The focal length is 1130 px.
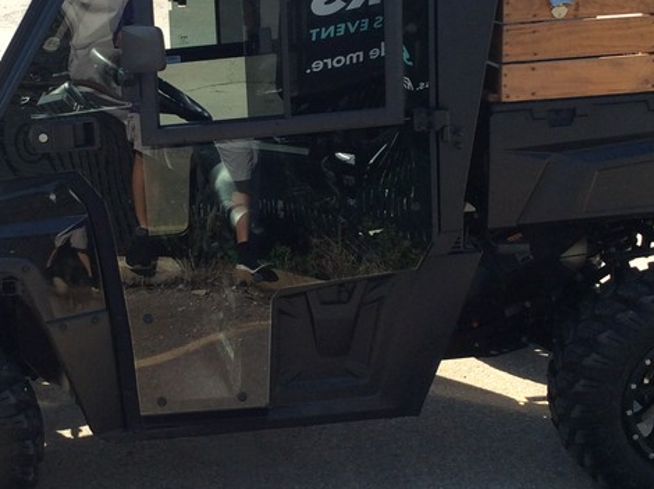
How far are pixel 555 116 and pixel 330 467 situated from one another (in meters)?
1.49

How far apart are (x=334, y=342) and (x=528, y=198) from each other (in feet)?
2.43

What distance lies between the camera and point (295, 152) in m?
3.33

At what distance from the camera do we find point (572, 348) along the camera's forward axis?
367cm

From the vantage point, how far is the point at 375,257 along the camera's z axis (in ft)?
11.3

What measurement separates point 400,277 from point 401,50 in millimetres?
708

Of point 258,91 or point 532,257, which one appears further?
point 532,257

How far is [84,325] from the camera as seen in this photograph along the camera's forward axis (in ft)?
10.8

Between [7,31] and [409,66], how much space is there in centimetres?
1100

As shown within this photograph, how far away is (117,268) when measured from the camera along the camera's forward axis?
3271 millimetres

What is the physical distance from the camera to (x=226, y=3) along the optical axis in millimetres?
3353

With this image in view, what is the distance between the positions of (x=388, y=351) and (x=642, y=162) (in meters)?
0.97

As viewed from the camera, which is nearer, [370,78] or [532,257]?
[370,78]

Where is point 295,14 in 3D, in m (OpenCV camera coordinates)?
(-0.09, -0.64, 3.11)

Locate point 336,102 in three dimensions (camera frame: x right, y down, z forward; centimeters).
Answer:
(3, -41, 322)

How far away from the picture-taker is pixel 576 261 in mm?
4051

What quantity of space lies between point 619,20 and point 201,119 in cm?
129

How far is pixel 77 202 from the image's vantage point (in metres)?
3.19

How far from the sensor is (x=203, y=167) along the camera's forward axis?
3.24 metres

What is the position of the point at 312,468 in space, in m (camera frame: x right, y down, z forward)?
(-0.05, 0.80, 4.06)
